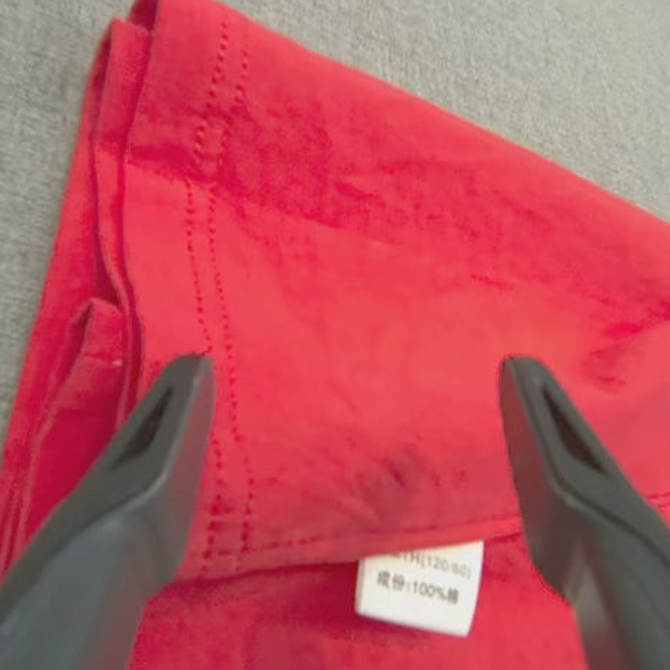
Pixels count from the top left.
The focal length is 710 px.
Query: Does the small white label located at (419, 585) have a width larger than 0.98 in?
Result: no
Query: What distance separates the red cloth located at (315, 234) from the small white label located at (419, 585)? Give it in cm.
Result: ~7.1 cm
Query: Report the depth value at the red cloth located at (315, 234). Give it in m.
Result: ~0.144 m
